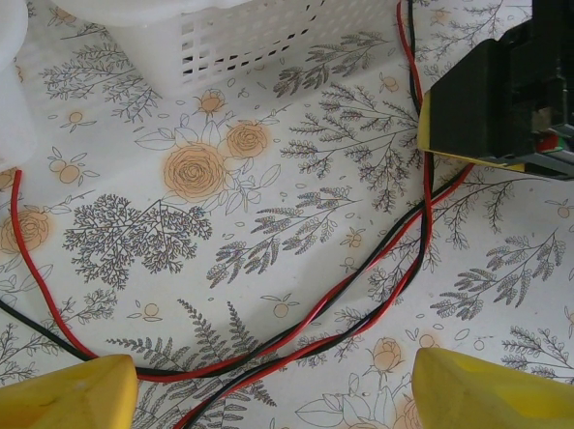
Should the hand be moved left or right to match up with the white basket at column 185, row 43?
My answer: left.
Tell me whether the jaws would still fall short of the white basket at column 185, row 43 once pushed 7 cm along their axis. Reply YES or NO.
YES
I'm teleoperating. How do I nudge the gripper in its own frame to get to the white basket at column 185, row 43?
Move 4.5 cm left, 7.5 cm up and 14.8 cm forward.
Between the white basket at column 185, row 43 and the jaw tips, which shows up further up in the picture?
In the picture, the white basket at column 185, row 43 appears further up.
